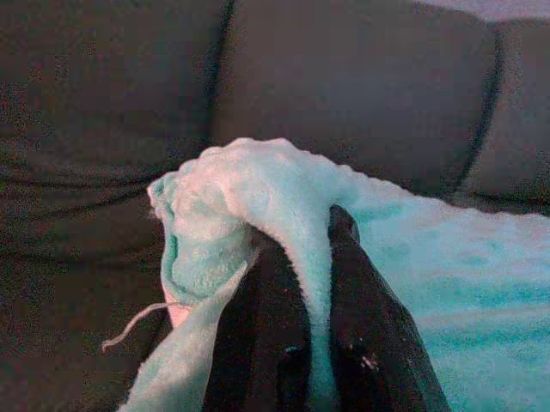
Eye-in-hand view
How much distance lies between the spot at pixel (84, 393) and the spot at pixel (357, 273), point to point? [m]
0.531 metres

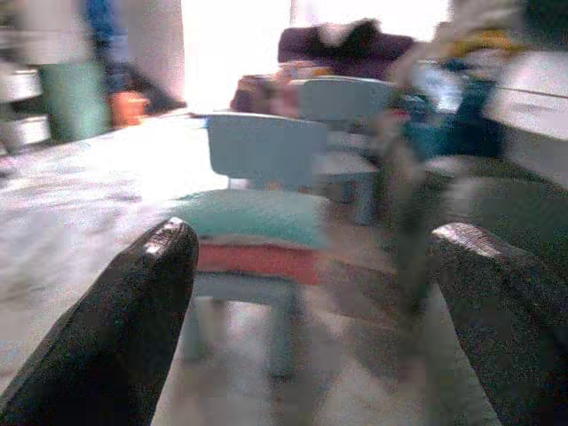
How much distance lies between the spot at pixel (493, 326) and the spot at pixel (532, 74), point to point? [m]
1.101 metres

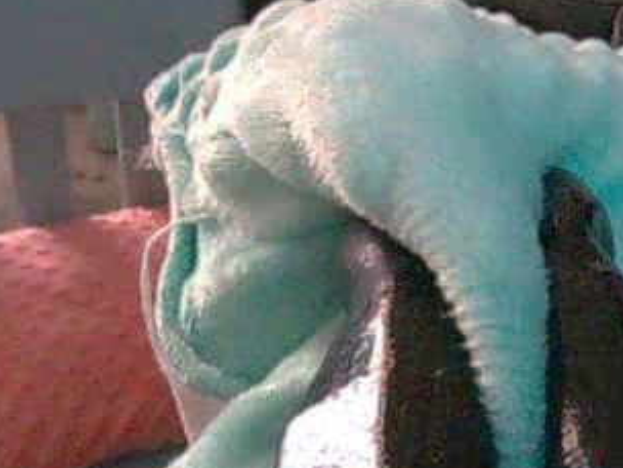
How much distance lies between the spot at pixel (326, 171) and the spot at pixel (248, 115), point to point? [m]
0.019 metres

